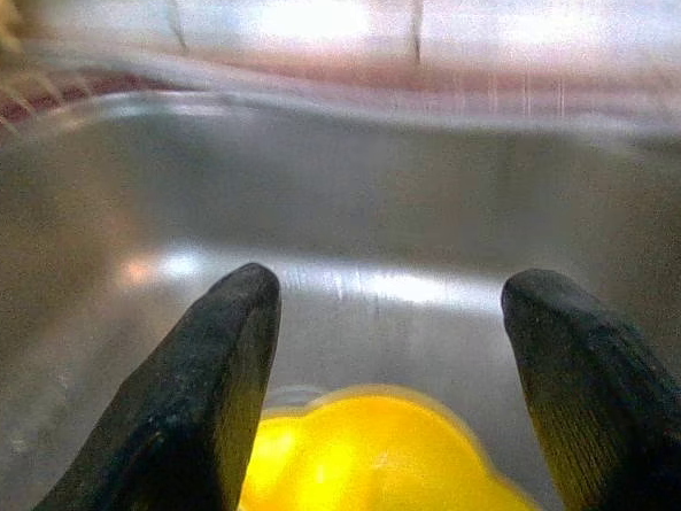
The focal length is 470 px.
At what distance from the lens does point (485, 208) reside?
0.292m

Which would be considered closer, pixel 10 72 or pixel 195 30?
pixel 10 72

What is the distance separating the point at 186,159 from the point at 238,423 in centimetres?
27.8

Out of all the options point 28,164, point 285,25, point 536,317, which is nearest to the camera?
point 536,317

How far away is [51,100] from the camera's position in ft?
0.956

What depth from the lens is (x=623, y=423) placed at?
0.059 meters

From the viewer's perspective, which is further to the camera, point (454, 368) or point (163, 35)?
point (163, 35)

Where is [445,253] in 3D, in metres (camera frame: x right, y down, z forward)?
(0.074, -0.002, 0.325)

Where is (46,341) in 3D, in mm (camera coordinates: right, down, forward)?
(-198, 58, 313)

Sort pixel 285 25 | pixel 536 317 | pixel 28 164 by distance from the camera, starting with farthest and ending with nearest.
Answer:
pixel 285 25, pixel 28 164, pixel 536 317

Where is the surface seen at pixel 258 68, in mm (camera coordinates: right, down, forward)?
(-52, -120, 294)

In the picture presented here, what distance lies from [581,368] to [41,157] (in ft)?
1.074

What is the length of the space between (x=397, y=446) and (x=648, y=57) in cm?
26.7

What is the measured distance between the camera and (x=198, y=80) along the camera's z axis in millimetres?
288

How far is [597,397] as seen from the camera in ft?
0.211

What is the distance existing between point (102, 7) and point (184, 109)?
5.38 inches

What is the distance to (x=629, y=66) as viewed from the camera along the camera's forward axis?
26.5 centimetres

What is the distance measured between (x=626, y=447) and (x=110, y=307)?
1.162ft

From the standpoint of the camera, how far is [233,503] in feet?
0.242

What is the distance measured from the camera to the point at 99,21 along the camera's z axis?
14.12 inches

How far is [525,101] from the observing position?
243mm

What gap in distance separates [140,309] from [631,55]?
0.374 metres

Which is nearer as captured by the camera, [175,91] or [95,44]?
[175,91]
